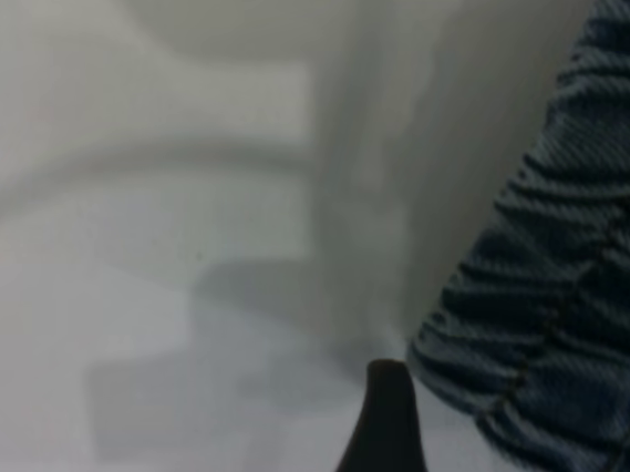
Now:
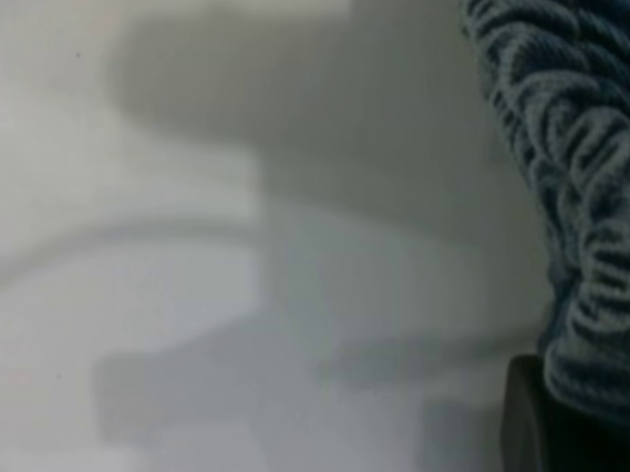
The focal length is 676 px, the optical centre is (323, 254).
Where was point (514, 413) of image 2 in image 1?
on the gripper
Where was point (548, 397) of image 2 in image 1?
on the gripper
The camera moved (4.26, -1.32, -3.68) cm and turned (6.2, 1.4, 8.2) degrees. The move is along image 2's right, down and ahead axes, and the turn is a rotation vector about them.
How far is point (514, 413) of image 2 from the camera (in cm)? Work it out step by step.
In image 1: it moves with the camera, so can't triangulate
Estimated depth ≈ 12.2 cm
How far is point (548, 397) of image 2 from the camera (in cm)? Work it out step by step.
In image 1: it moves with the camera, so can't triangulate
Estimated depth ≈ 10.9 cm
